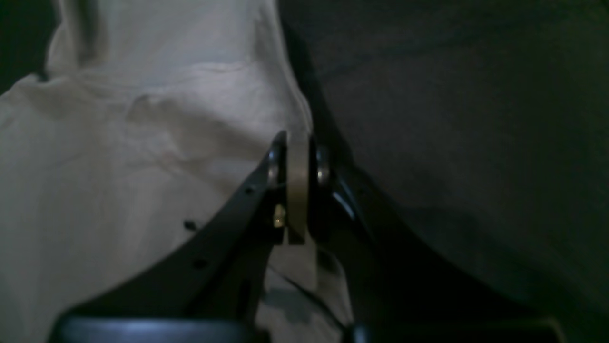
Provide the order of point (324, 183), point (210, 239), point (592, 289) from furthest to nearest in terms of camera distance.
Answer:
point (592, 289)
point (324, 183)
point (210, 239)

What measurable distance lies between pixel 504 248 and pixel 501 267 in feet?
0.038

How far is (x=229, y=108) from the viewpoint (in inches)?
6.85

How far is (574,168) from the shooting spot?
0.150 metres

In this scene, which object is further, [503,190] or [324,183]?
[503,190]

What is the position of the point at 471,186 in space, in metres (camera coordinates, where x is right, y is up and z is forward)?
(0.103, -0.009, 0.160)

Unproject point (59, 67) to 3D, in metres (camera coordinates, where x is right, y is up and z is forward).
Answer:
(-0.196, 0.083, 0.205)

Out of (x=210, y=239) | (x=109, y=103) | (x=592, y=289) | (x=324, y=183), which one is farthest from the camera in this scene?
(x=109, y=103)

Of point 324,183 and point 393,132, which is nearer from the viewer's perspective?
point 324,183

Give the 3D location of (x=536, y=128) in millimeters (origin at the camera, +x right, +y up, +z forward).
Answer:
(138, 26, 154)

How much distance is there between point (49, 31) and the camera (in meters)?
0.232

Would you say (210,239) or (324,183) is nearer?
(210,239)

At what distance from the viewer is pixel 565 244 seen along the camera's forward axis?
0.150 m

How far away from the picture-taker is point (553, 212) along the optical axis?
5.96 inches

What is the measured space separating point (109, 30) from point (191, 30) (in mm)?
73

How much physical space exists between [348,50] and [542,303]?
0.644 ft

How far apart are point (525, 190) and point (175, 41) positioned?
25.0 centimetres

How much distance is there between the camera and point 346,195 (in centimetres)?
8.2

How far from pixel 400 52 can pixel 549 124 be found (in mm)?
98

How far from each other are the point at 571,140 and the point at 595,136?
0.50 inches

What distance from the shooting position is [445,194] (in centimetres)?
16.3

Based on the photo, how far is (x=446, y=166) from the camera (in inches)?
6.44

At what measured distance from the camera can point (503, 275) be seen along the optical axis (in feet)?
0.513
